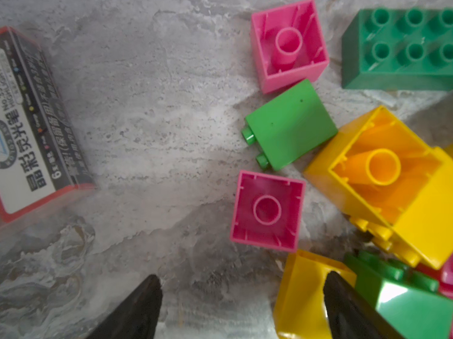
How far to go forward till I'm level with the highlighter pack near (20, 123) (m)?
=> Approx. 0.045m.
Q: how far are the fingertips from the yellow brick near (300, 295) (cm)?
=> 3.3cm.
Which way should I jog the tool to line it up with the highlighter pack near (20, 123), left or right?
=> Left!
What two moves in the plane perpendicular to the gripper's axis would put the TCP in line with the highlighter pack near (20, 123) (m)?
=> 0.114m left, 0.060m up.
